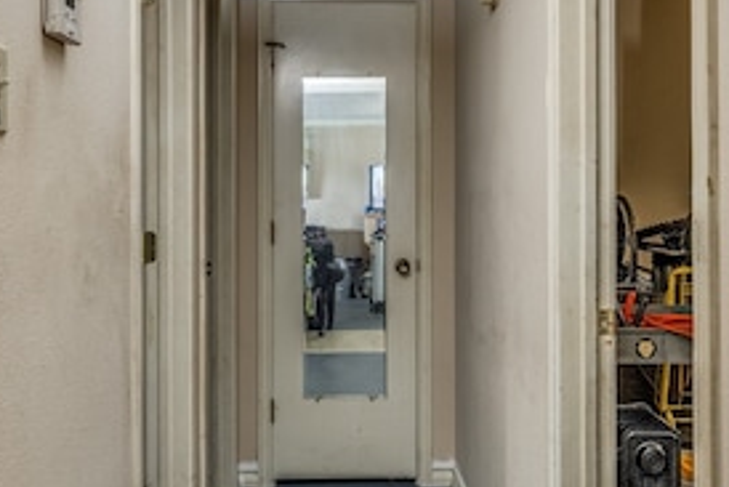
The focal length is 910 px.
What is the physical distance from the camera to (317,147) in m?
3.97

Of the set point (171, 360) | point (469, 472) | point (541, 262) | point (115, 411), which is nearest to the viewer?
point (115, 411)

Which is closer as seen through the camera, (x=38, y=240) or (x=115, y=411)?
(x=38, y=240)

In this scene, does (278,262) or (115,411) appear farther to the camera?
(278,262)

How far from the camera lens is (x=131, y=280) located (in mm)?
1983

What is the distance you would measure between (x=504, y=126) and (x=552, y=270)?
75 centimetres

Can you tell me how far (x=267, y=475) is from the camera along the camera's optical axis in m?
3.98

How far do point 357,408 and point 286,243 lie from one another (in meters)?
0.80

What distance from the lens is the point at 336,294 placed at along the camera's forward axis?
4.00 meters

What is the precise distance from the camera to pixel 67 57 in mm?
1537

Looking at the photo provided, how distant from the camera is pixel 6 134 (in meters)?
1.26

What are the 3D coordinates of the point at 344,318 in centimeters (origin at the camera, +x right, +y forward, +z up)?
(-9, 402, -33)

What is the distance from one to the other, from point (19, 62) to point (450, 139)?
2.86m

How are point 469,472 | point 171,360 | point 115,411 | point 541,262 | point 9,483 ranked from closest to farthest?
point 9,483, point 115,411, point 541,262, point 171,360, point 469,472

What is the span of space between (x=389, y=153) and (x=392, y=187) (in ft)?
0.50

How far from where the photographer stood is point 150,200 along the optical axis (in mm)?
2695

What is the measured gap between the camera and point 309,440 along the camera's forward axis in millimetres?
4033

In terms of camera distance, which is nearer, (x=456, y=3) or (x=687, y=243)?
(x=687, y=243)

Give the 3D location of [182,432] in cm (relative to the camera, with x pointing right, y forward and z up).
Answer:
(-55, 273, -56)

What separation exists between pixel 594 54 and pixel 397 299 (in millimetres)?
2106

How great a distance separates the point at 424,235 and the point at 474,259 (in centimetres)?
58

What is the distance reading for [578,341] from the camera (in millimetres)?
2094

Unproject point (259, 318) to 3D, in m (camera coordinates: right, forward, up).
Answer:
(-0.46, 3.97, -0.32)
